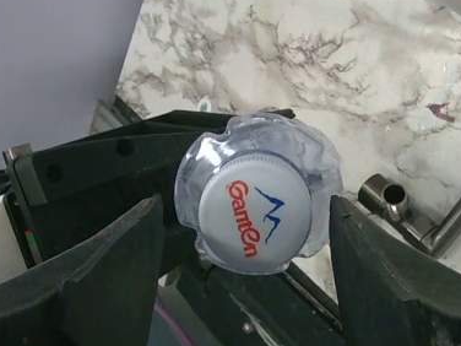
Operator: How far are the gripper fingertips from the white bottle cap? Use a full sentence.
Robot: Measured from the fingertips, the white bottle cap is 0.020 m away.
